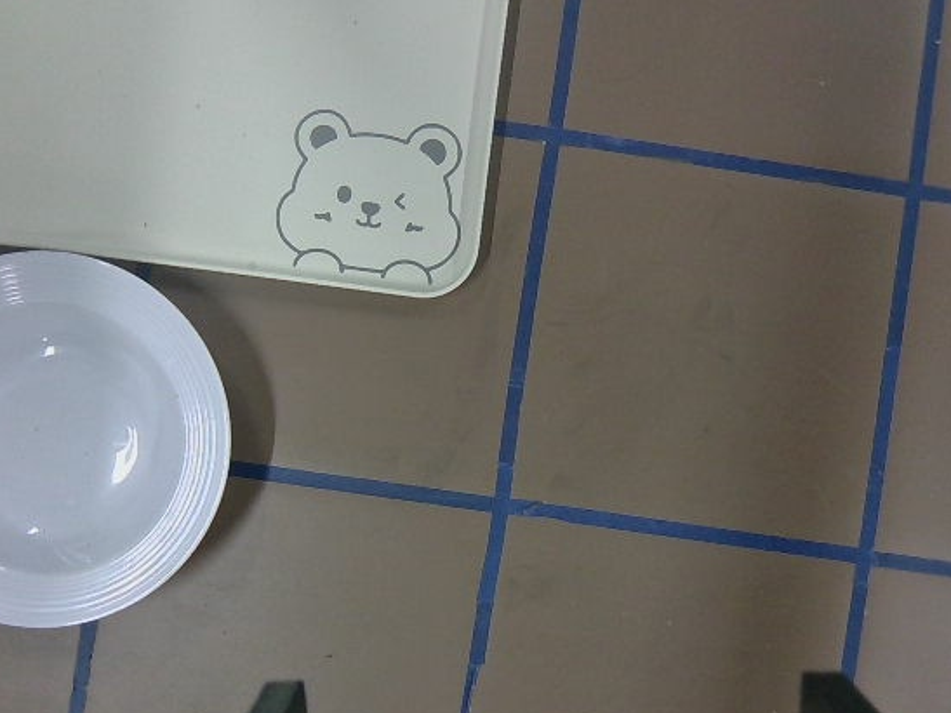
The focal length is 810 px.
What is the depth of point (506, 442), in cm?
51.6
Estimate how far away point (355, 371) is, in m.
0.513
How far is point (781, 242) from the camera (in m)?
0.518
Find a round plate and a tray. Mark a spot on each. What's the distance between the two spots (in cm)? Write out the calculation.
Round plate: pixel (80, 416), depth ≈ 50.4 cm
Tray: pixel (289, 133), depth ≈ 50.8 cm
Difference in the image plane ≈ 22.0 cm
Depth difference = 50.8 - 50.4 = 0.4 cm
Straight-line distance = √(difference in the image plane² + depth difference²) = √(22.0² + 0.4²) = 22.0 cm
